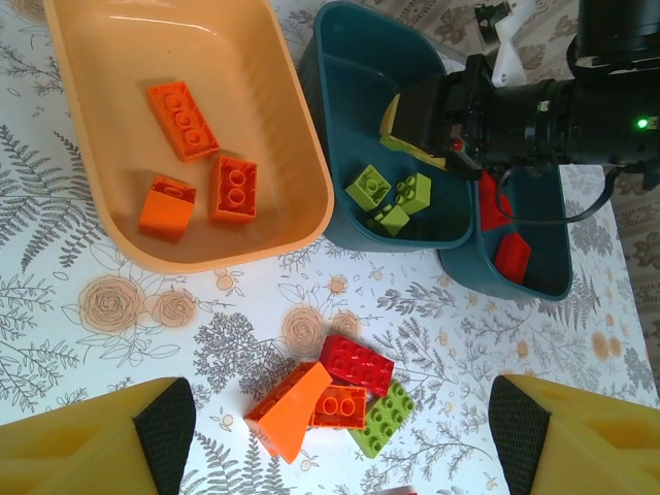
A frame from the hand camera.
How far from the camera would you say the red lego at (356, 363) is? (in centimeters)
33.6 centimeters
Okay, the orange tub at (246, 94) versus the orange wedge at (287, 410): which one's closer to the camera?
the orange wedge
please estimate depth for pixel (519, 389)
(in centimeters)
8.0 centimeters
